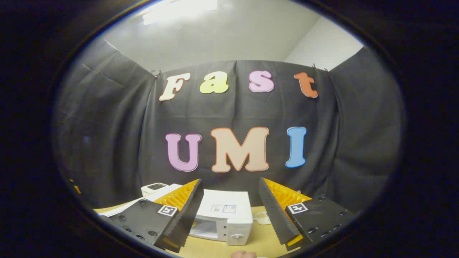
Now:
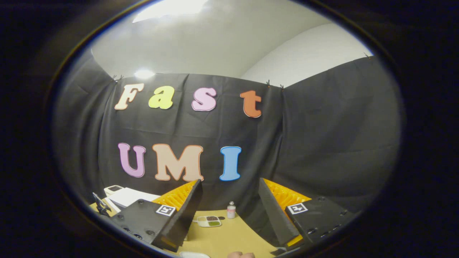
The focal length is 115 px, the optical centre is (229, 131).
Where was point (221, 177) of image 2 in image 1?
[287, 163]
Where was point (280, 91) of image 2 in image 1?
[326, 73]
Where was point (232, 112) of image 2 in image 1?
[292, 92]
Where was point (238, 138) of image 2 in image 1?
[302, 119]
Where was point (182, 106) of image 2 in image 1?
[239, 89]
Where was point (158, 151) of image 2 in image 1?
[218, 137]
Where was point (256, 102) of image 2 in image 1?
[311, 83]
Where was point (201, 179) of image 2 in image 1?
[265, 167]
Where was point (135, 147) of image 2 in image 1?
[187, 136]
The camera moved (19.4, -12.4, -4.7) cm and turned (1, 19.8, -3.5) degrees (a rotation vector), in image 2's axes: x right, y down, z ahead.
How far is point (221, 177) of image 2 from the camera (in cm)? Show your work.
Same point in image 1: (287, 163)
Lens distortion: too large to triangulate
Depth by eye ≈ 81.4 cm
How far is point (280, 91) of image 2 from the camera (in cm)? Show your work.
Same point in image 1: (326, 73)
Lens distortion: too large to triangulate
Depth by eye ≈ 105.9 cm
